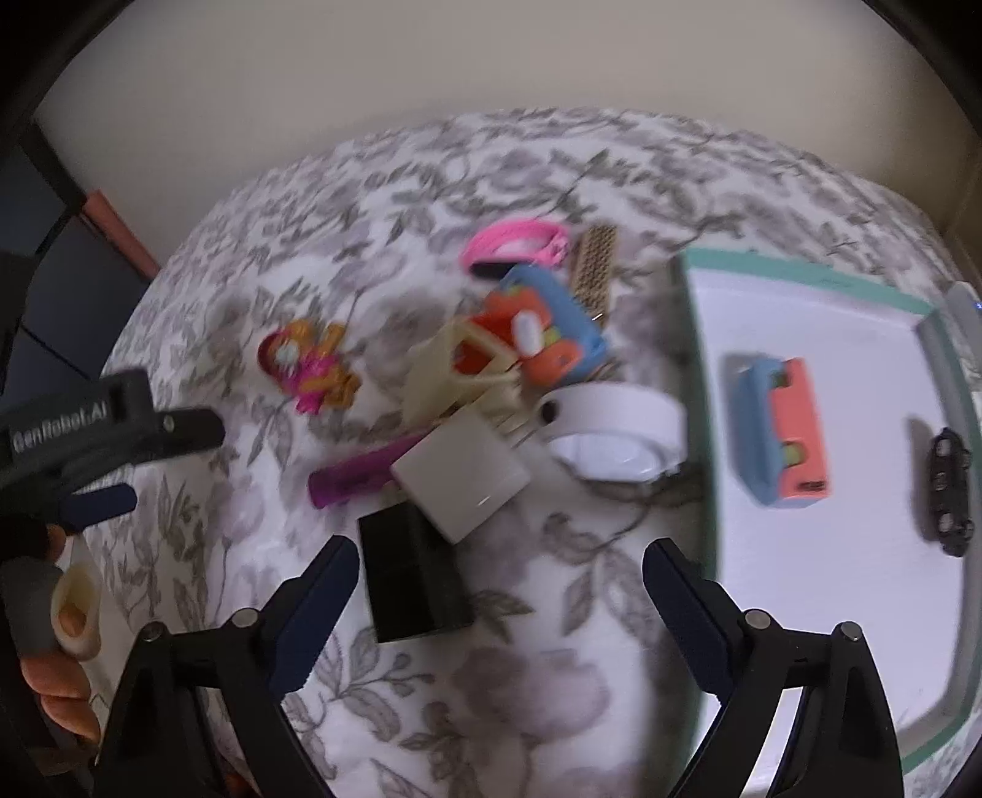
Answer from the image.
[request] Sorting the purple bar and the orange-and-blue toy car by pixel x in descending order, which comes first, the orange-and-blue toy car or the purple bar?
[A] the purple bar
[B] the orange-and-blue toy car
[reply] [B]
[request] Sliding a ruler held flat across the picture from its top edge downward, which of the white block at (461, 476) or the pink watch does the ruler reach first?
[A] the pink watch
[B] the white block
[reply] [A]
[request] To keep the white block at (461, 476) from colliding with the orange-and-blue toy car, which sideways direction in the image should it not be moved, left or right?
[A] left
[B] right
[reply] [B]
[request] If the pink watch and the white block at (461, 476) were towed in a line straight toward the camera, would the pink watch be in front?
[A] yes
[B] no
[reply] [B]
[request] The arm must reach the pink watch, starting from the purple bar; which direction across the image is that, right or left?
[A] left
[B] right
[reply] [B]
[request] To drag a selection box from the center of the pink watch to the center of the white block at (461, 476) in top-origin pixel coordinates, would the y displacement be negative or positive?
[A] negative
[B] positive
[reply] [B]
